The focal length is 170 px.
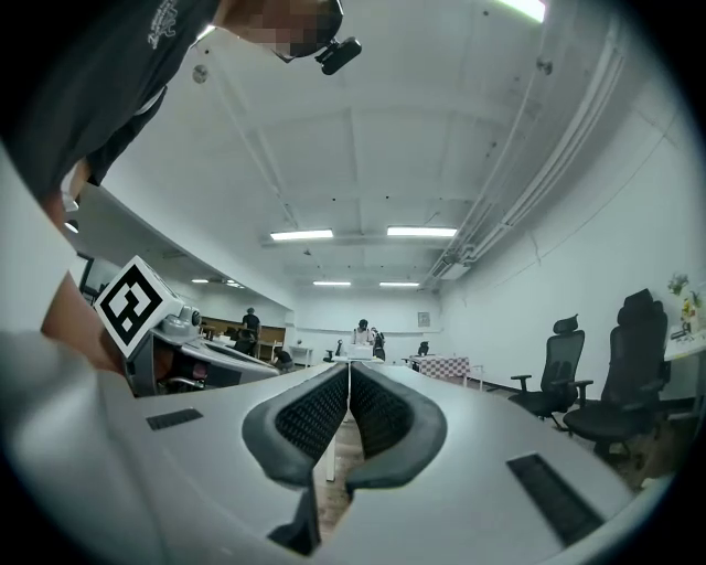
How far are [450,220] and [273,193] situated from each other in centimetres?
387.1

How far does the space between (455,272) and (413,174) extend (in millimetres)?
2710

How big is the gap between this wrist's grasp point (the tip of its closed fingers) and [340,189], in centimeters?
334.3

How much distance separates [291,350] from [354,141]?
6293mm

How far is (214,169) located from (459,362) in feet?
19.618

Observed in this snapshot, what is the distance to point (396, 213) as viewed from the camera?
133.06 inches

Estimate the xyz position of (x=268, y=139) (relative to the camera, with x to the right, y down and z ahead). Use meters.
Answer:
(-1.276, -2.248, 2.017)

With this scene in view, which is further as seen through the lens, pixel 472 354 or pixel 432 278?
pixel 432 278

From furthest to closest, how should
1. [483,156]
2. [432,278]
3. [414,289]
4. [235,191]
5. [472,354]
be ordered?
1. [414,289]
2. [432,278]
3. [472,354]
4. [235,191]
5. [483,156]

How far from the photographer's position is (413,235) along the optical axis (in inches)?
113.04

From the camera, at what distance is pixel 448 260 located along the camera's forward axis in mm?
3777

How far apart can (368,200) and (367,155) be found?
924 mm

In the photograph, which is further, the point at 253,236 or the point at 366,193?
the point at 253,236

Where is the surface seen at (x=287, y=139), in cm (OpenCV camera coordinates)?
(-96.5, -221.5, 205.4)

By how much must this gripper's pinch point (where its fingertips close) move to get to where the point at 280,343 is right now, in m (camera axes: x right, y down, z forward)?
(-2.383, 2.124, 5.290)

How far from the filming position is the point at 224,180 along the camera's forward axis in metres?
2.554

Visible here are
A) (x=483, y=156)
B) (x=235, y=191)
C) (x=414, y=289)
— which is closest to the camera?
(x=483, y=156)

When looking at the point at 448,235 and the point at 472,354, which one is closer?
the point at 448,235

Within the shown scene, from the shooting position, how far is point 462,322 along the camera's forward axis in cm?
422.6

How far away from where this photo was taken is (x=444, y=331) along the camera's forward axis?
5.348 metres

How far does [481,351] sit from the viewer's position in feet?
10.549

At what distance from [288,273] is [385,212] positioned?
3940 mm

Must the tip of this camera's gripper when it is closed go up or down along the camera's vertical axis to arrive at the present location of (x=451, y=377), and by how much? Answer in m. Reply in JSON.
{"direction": "down", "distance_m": 1.798}

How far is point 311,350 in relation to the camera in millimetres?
5718

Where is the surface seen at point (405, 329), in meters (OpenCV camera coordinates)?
(1.984, 1.699, 5.616)

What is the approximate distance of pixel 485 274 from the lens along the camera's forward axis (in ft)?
10.780

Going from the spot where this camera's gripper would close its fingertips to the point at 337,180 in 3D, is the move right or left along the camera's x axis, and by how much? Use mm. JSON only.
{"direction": "left", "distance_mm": 215}
